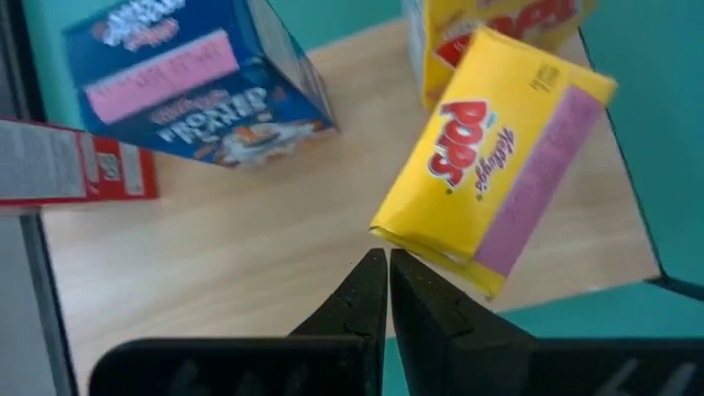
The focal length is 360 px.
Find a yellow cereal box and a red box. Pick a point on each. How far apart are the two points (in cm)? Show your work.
Yellow cereal box: pixel (519, 109), depth ≈ 9.5 cm
Red box: pixel (64, 165), depth ≈ 18.7 cm
Offset across the image ≈ 19.8 cm
Depth offset = 18.7 - 9.5 = 9.2 cm
Total distance = √(offset across the image² + depth offset²) = √(19.8² + 9.2²) = 21.8 cm
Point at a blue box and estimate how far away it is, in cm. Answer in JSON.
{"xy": [199, 84], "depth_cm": 11.9}
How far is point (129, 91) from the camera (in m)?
0.121
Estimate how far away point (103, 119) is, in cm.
12.4
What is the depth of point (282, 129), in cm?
18.5
